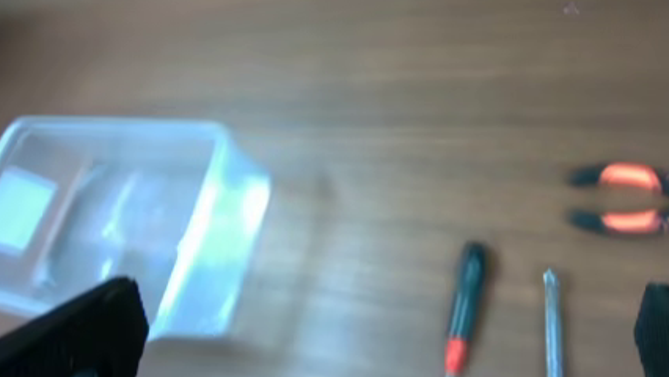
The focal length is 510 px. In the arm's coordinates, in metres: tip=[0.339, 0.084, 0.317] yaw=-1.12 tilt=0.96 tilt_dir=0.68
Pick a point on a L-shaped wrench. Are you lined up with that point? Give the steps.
L-shaped wrench: at (552, 338)
Where the gripper would land if it went straight down: (528, 372)
Error right in the image ≈ 0.019 m
Error up in the image ≈ 0.022 m
Image right, in the arm's axes = (cos(yaw), sin(yaw)) = (cos(-1.12), sin(-1.12)) = (0.436, -0.900)
Image up, in the arm's axes = (-sin(yaw), cos(yaw)) = (0.900, 0.436)
Move = error right × image right + error up × image up = 0.019 × (0.436, -0.900) + 0.022 × (0.900, 0.436) = (0.028, -0.008) m
New position = tip + move = (0.339, 0.084) + (0.028, -0.008) = (0.367, 0.076) m
Distance to move = √(0.028² + (-0.008)²) = 0.029 m
Lined up (within 0.02 m)? 0.029 ≥ 0.02, so no
